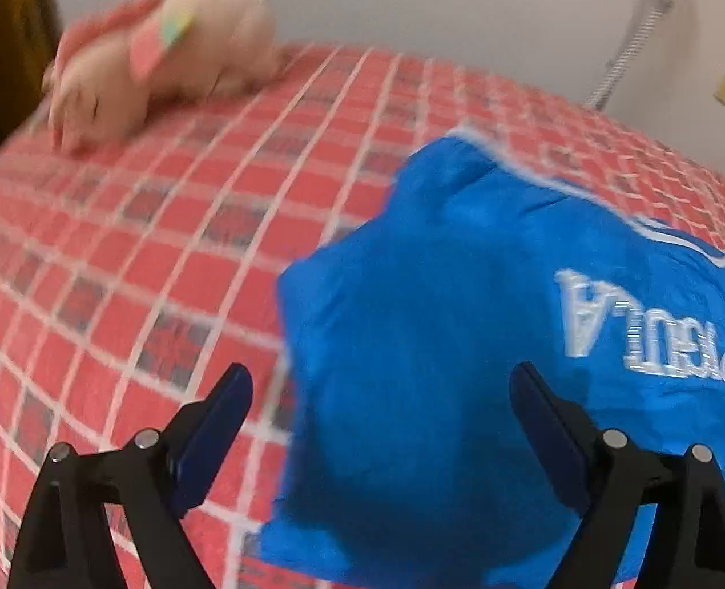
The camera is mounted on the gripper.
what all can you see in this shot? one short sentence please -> a blue garment with white lettering, a pink plush toy, a red checked cover, a pale wall and the dark gripper fingers.
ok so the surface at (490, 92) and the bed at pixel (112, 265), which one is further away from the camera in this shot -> The surface at (490, 92)
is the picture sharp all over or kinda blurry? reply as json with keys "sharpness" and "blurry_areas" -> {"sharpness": "kinda blurry", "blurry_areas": ["the top left", "parts of the cloth surface"]}
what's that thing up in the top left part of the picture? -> a pink stuffed toy
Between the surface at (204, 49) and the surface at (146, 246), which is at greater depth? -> The surface at (204, 49)
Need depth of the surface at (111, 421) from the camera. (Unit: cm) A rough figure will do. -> Roughly 16cm
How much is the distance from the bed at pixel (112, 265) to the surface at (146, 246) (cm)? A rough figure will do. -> Roughly 3cm
